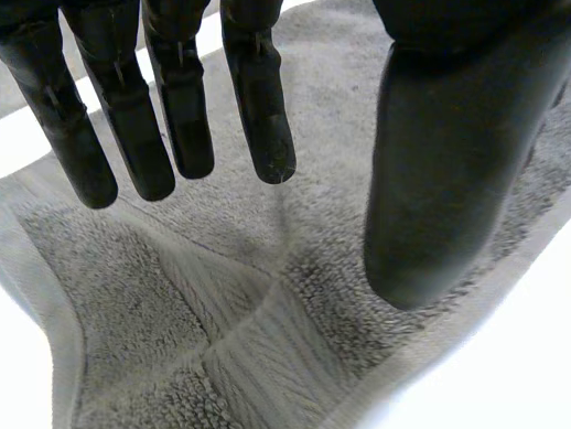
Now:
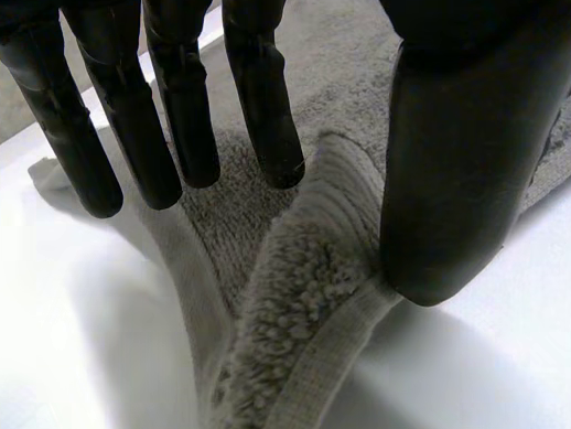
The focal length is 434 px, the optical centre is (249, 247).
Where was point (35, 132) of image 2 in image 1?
out of view
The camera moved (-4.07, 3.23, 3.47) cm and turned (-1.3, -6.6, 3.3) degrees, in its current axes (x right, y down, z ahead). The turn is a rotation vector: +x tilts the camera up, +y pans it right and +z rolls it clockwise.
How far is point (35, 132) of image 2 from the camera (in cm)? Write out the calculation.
In image 1: out of view, so can't triangulate
Depth by eye ≈ 56.3 cm
